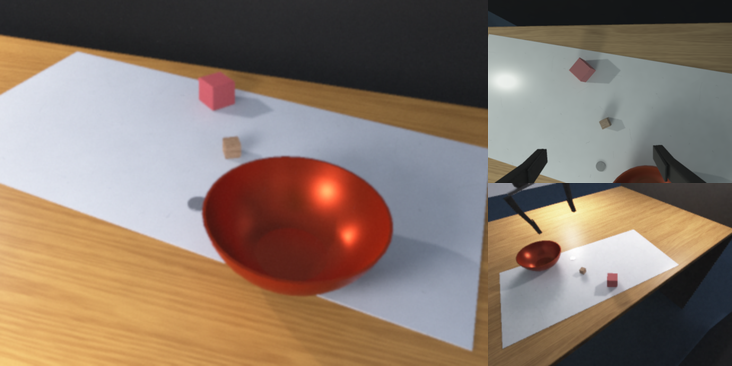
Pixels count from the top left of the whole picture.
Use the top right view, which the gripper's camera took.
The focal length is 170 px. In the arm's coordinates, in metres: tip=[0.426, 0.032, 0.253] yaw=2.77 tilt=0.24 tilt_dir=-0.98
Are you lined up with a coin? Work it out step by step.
Coin: at (600, 166)
Spot straight below the gripper: (625, 118)
Gap right in the image ≈ -0.064 m
Gap up in the image ≈ -0.114 m
Image right, in the arm's axes = (cos(yaw), sin(yaw)) = (cos(2.77), sin(2.77)) = (-0.932, 0.363)
Image up, in the arm's axes = (-sin(yaw), cos(yaw)) = (-0.363, -0.932)
Move = gap right × image right + gap up × image up = -0.064 × (-0.932, 0.363) + (-0.114) × (-0.363, -0.932) = (0.101, 0.083) m
Goal = tip + move = (0.426, 0.032) + (0.101, 0.083) = (0.527, 0.115) m
Distance to move = √(0.101² + 0.083²) = 0.131 m
Lined up (within 0.02 m)? 0.131 ≥ 0.02, so no
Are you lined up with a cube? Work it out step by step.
Cube: at (605, 123)
Spot straight below the gripper: (625, 118)
Gap right in the image ≈ -0.045 m
Gap up in the image ≈ -0.008 m
Image right, in the arm's axes = (cos(yaw), sin(yaw)) = (cos(2.77), sin(2.77)) = (-0.932, 0.363)
Image up, in the arm's axes = (-sin(yaw), cos(yaw)) = (-0.363, -0.932)
Move = gap right × image right + gap up × image up = -0.045 × (-0.932, 0.363) + (-0.008) × (-0.363, -0.932) = (0.045, -0.009) m
Goal = tip + move = (0.426, 0.032) + (0.045, -0.009) = (0.471, 0.023) m
Distance to move = √(0.045² + (-0.009)²) = 0.046 m
Lined up (within 0.02 m)? 0.046 ≥ 0.02, so no
